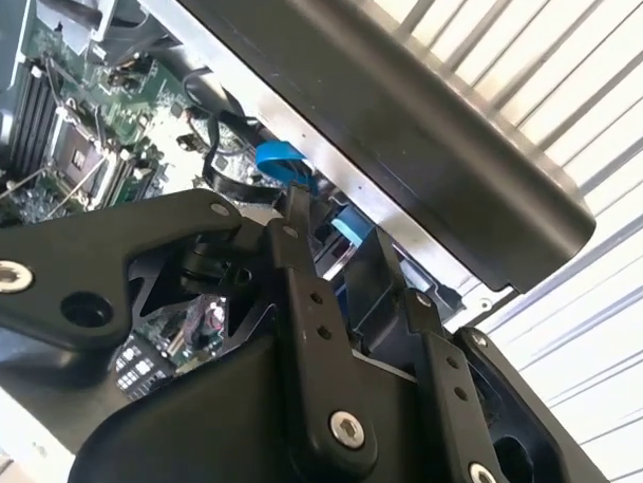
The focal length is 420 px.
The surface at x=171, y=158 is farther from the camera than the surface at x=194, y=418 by 30.5 cm.
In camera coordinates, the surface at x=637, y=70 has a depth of 23.7 cm.
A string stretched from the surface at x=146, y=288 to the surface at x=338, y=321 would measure 4.6 cm.
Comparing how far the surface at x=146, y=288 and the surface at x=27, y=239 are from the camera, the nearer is the surface at x=27, y=239.
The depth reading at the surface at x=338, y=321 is 8.9 cm.
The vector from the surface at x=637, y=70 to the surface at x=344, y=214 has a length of 20.3 cm.
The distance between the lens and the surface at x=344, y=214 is 17.1 cm.
